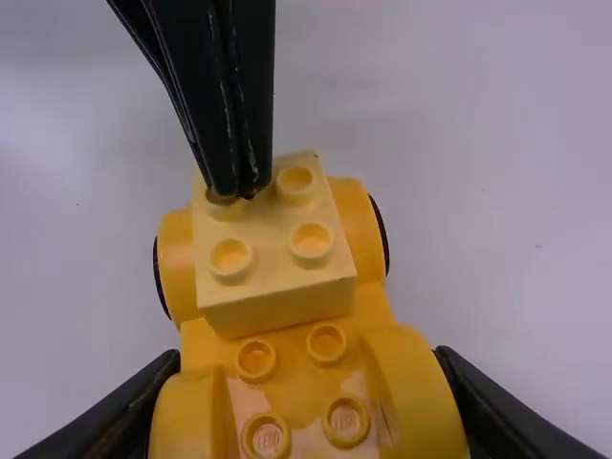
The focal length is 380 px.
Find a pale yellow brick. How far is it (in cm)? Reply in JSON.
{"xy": [270, 251], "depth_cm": 8.0}
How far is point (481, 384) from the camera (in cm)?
7.1
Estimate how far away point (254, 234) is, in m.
0.082
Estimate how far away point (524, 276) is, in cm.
11.4
